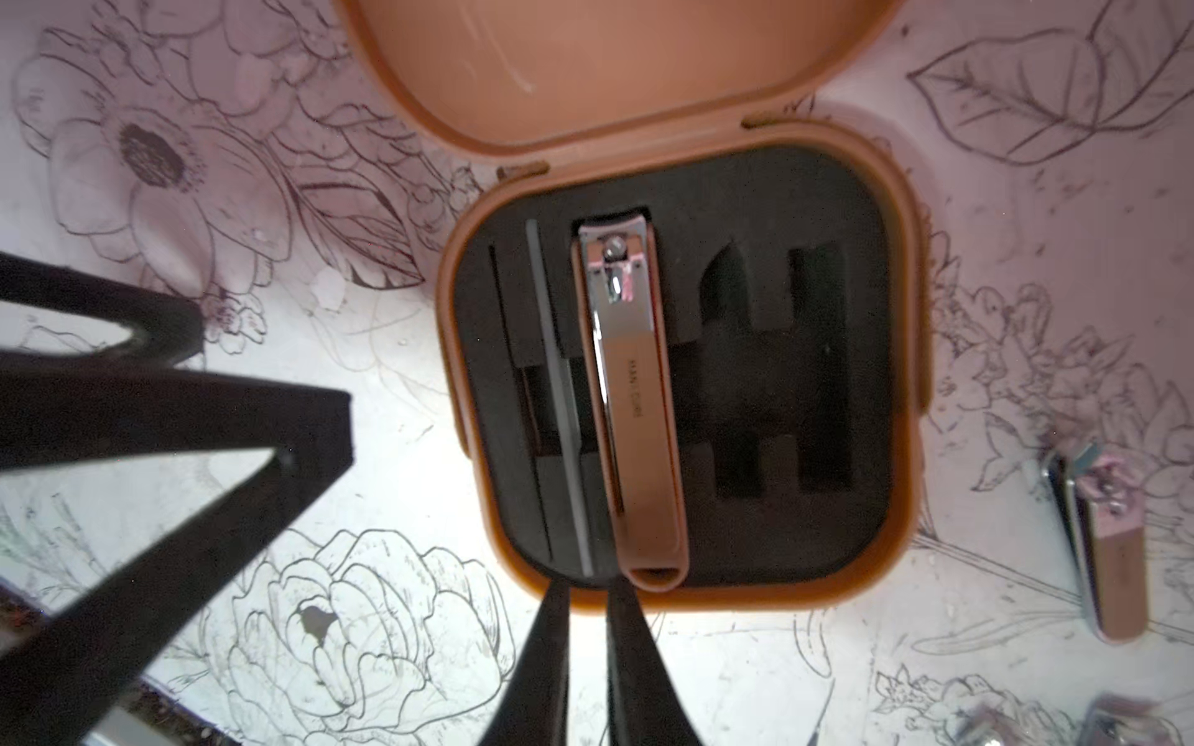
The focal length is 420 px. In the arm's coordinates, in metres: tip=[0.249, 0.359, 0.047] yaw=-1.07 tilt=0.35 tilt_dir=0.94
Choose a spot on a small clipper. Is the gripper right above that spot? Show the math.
Small clipper: at (615, 265)
Where the gripper would land: (600, 556)
Gap right in the picture: about 0.004 m
Gap up in the picture: about 0.071 m
Picture right, in the arm's axes = (cos(yaw), sin(yaw)) = (cos(-1.07), sin(-1.07)) = (0.480, -0.877)
Picture up, in the arm's axes = (-sin(yaw), cos(yaw)) = (0.877, 0.480)
Move = gap right * picture right + gap up * picture up = 0.004 * (0.480, -0.877) + 0.071 * (0.877, 0.480) = (0.064, 0.031) m
Goal = tip + move = (0.249, 0.359) + (0.064, 0.031) = (0.313, 0.390) m
Distance to move = sqrt(0.064^2 + 0.031^2) = 0.071 m
Lined up (within 0.02 m)? 0.071 >= 0.02, so no
